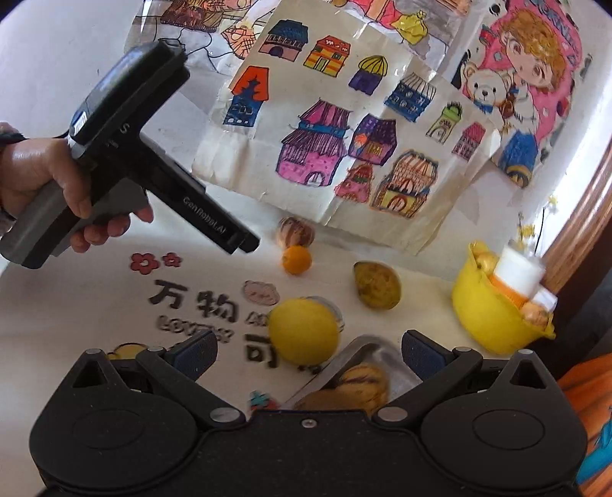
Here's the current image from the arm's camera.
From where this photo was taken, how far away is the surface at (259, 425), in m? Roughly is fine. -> 0.05
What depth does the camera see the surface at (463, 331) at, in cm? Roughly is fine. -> 40
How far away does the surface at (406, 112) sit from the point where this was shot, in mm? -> 311
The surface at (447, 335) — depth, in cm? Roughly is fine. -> 37
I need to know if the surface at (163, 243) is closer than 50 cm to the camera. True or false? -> true
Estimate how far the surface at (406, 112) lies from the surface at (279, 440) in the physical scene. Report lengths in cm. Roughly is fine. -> 37
